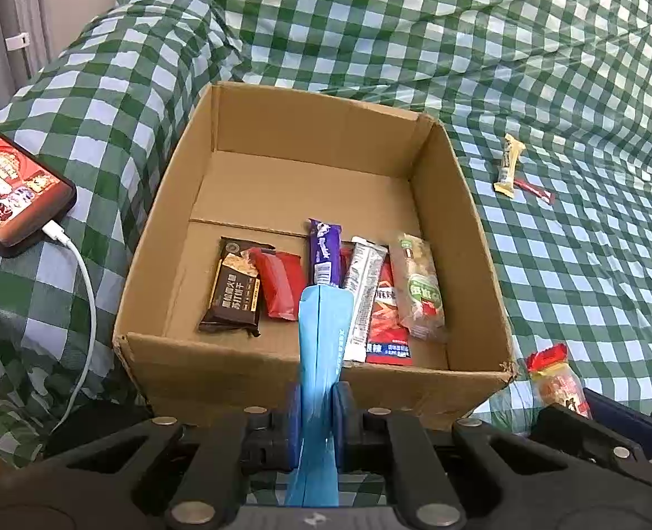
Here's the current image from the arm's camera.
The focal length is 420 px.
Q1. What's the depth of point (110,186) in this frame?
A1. 31.6 centimeters

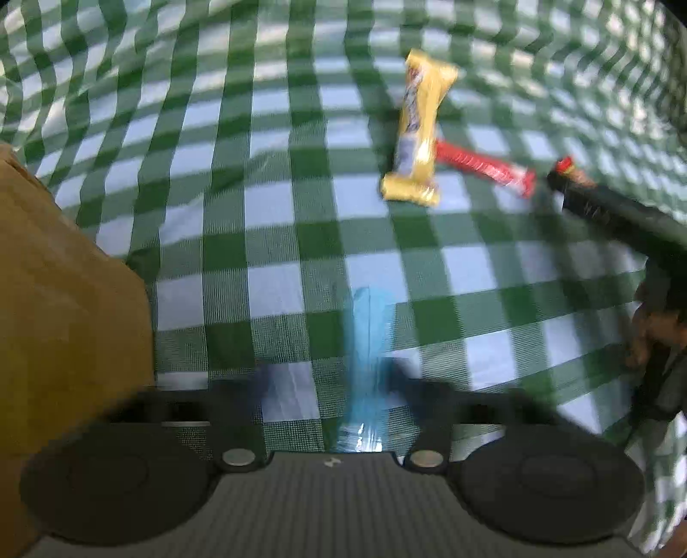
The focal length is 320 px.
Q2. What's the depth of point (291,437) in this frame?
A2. 14.7 centimeters

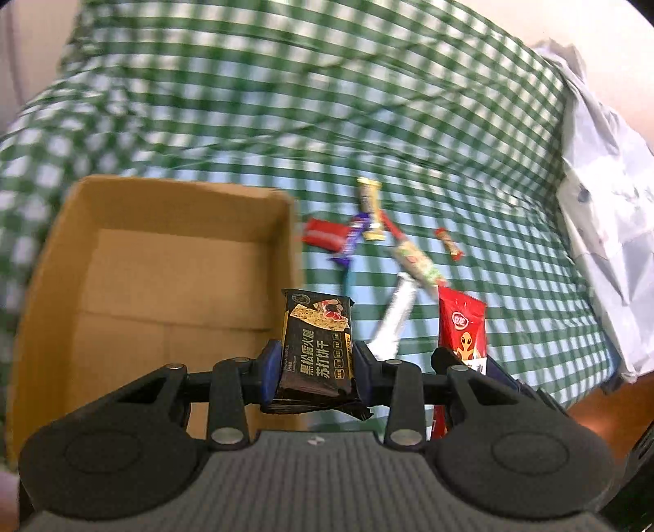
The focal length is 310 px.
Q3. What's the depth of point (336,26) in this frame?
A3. 44.0 centimeters

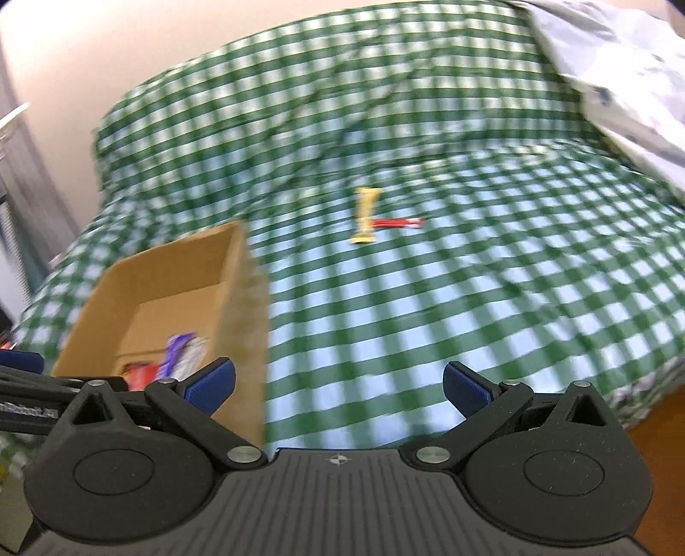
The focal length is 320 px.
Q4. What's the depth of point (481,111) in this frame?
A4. 64.9 centimeters

